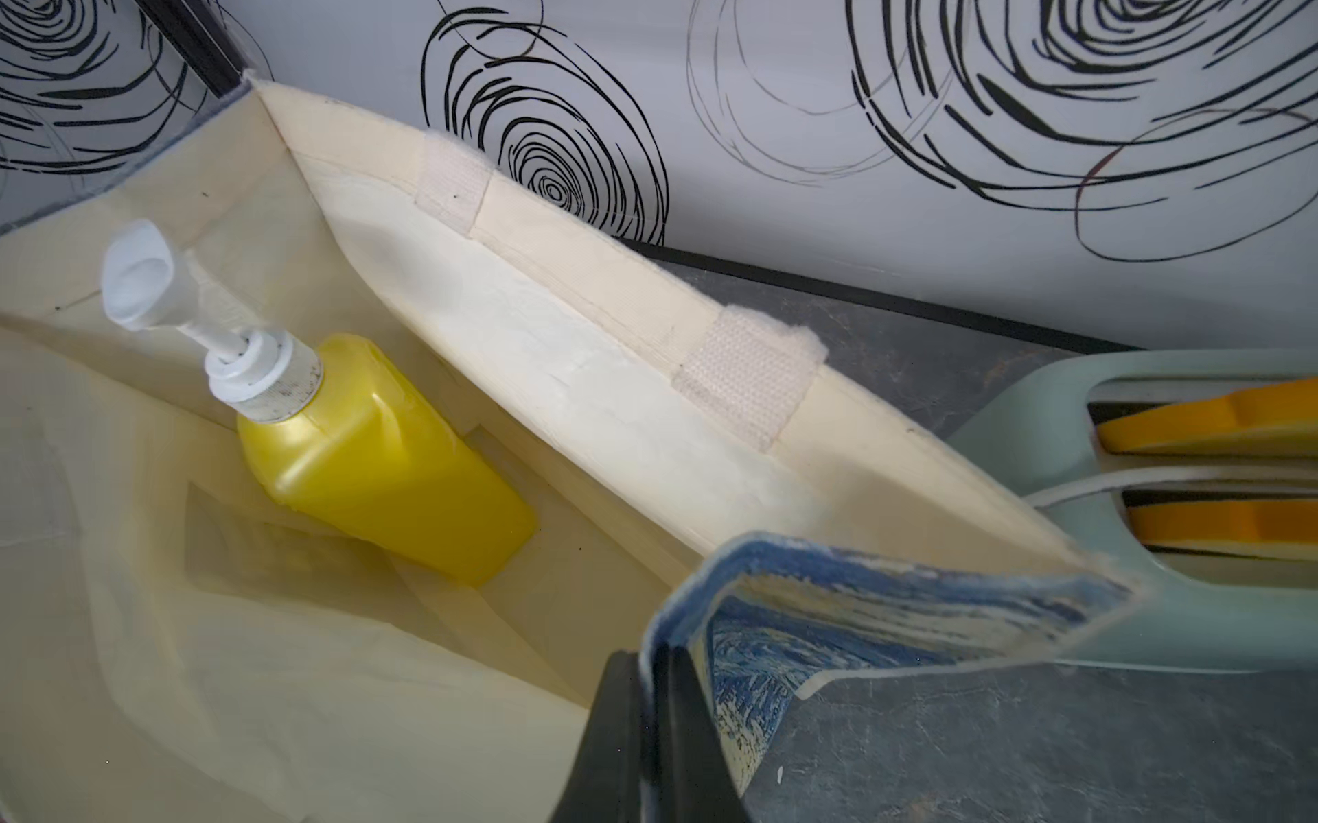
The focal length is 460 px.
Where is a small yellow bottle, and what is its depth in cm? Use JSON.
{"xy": [354, 452], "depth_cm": 20.4}
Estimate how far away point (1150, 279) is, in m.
0.376
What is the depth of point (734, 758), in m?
0.184
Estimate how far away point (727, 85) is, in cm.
39.2
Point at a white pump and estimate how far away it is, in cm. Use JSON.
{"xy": [263, 370], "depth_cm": 18.1}
